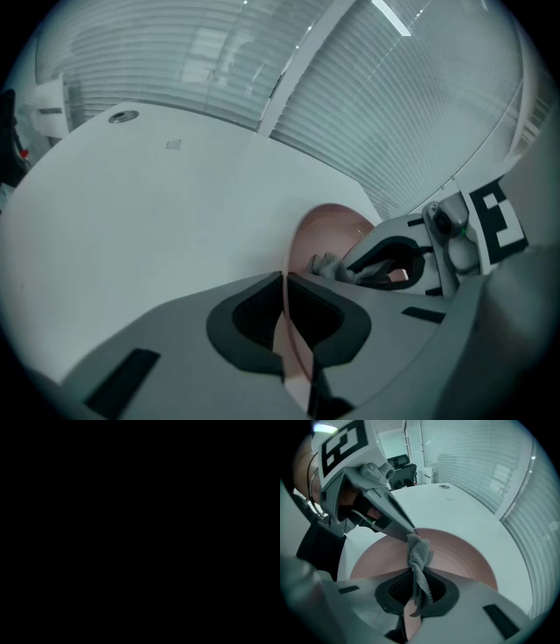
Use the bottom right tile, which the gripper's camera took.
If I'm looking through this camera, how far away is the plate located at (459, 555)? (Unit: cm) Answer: 10
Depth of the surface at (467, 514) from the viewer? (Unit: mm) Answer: 186
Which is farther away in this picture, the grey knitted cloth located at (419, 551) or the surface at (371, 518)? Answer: grey knitted cloth located at (419, 551)
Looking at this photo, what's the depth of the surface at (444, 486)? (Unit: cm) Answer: 35
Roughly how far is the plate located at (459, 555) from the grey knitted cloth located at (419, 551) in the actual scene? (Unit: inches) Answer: 3
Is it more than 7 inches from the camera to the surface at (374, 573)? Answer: No.
